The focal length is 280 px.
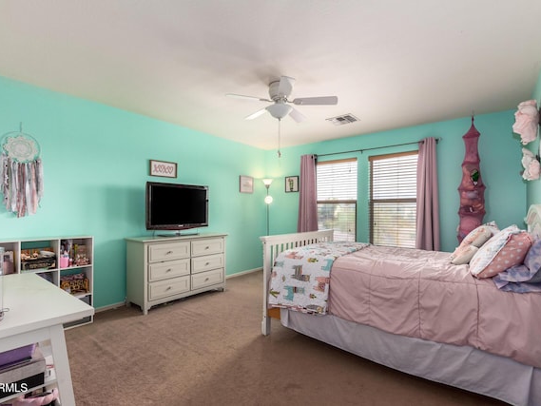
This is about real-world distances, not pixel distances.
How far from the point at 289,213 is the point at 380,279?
11.2ft

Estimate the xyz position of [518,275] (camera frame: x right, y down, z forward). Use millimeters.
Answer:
(1438, 419, 1662)

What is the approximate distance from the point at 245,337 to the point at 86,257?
6.38 ft

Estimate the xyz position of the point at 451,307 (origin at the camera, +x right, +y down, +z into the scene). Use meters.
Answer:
(1.16, 0.67, 1.83)

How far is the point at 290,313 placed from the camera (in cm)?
259

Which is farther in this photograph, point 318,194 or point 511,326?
point 318,194

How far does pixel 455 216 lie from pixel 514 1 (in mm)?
2734

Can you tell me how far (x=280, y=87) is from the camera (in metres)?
2.51

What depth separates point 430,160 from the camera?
3905 mm

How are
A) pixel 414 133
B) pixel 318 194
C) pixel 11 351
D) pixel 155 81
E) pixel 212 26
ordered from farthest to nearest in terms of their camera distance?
pixel 318 194 → pixel 414 133 → pixel 155 81 → pixel 212 26 → pixel 11 351

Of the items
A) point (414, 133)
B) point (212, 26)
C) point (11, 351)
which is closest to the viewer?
point (11, 351)

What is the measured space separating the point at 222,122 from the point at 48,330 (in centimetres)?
335

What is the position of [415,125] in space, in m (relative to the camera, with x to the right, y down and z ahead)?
(2.07, -1.12, 4.08)

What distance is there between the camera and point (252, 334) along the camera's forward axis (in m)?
2.70

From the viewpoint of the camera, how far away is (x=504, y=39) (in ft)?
6.79

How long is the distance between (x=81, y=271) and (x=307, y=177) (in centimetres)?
360

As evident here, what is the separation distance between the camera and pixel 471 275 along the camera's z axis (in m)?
1.88

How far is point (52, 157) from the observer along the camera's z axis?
2880 millimetres

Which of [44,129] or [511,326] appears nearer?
[511,326]

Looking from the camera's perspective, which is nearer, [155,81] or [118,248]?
[155,81]

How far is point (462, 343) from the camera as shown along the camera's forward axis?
5.89 ft

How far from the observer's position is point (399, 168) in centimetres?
428

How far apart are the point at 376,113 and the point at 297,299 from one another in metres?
2.54
